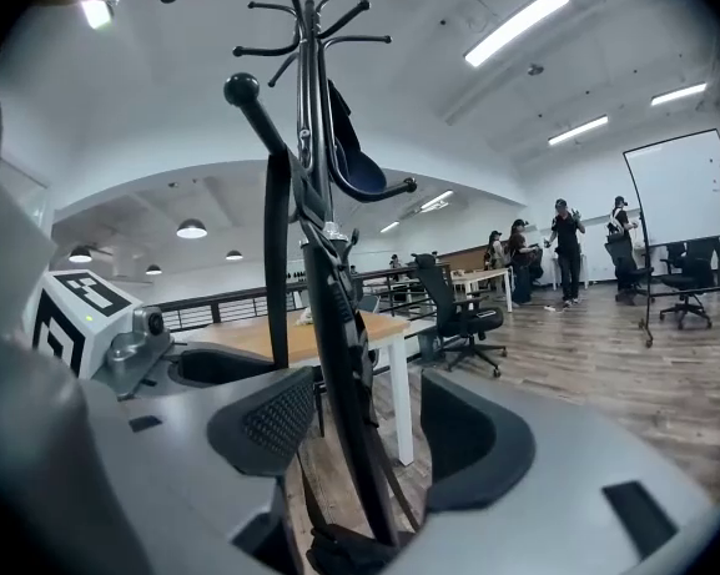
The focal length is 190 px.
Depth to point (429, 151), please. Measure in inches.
87.4in.
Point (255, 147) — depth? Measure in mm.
1372mm.
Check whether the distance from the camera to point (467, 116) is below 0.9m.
No.
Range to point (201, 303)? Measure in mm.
1237mm.
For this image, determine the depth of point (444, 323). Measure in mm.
1550mm.
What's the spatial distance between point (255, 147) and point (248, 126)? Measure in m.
0.314m.
